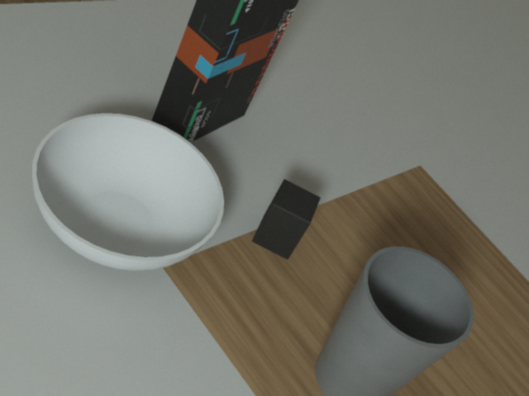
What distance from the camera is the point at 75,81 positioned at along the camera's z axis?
0.753 m

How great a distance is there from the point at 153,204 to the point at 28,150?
0.349 ft

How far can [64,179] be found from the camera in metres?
0.657

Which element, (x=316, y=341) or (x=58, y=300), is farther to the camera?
(x=316, y=341)

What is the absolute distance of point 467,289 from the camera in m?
0.756

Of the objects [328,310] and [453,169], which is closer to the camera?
[328,310]

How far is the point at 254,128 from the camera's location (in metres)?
0.798

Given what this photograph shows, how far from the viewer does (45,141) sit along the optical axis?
2.061ft

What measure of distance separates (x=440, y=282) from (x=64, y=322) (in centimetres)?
26.0

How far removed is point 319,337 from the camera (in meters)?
0.661

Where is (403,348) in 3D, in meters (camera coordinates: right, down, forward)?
(0.088, 0.096, 0.550)

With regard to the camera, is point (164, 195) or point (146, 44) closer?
point (164, 195)

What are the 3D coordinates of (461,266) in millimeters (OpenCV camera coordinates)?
(176, 62, 774)

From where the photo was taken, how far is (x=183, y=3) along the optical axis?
888 millimetres

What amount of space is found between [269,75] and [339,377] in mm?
359

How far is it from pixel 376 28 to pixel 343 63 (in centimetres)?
10.0

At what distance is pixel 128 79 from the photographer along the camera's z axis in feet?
2.557
